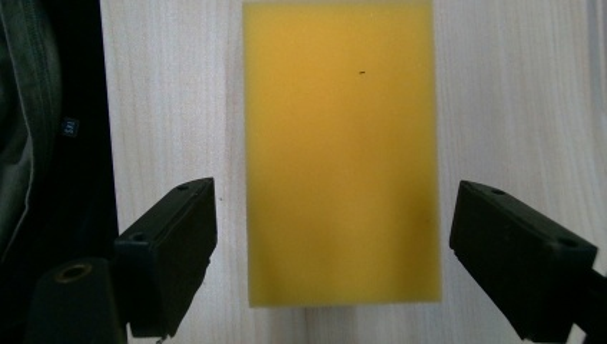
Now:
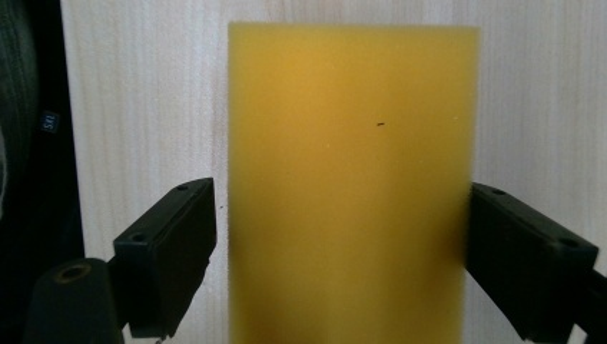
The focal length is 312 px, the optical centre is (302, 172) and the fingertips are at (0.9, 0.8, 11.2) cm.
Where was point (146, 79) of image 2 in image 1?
[170, 70]
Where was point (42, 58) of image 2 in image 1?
[65, 70]
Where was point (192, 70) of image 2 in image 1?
[208, 55]
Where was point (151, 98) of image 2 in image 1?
[174, 88]
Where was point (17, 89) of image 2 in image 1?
[44, 96]
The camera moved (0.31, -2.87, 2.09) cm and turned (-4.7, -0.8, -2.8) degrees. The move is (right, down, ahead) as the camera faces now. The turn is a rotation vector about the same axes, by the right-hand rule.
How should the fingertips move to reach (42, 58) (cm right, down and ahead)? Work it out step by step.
Same point in image 1: (65, 70)
Lens distortion: small
With the camera's turn undone = (65, 70) rotated by (4.7, 0.8, 2.8) degrees = (70, 30)
Parallax in x = 70 - 42 = 28 px
Pixels from centre = 70 - 302 = -232 px
Depth = (focal length * move right - pixels from centre * move ahead) / parallax = (312 * 0.31 - (-232) * 2.09) / 28 = (96.72 - (-484.88)) / 28 = 581.6 / 28 = 20.8 cm
Right of the camera: about -17.5 cm
Down from the camera: about -7.7 cm
Offset = (right, down, depth) - fingertips = (-17.5, -7.7, 20.8) - (0.9, 0.8, 11.2) = (-18.4, -8.5, 9.6) cm
If I closed now, would that point be between the fingertips? no
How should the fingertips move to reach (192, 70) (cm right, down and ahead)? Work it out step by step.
Same point in image 1: (208, 55)
Lens distortion: small
With the camera's turn undone = (208, 55) rotated by (4.7, 0.8, 2.8) degrees = (216, 21)
Parallax in y = 21 - 70 = -49 px
Pixels from centre = 21 - 172 = -151 px
Depth = (focal length * move down - pixels from centre * move ahead) / parallax = (312 * (-2.87) - (-151) * 2.09) / (-49) = (-895.44 - (-315.59)) / (-49) = -579.85 / (-49) = 11.8 cm
Right of the camera = (x - centre x) * depth / focal length = (192 - 302) * 11.8 / 312 = -4.2 cm
Down from the camera = (y - centre y) * depth / focal length = (70 - 172) * 11.8 / 312 = -3.9 cm
Offset = (right, down, depth) - fingertips = (-4.2, -3.9, 11.8) - (0.9, 0.8, 11.2) = (-5.1, -4.7, 0.6) cm
If I closed now, would that point be between the fingertips? no
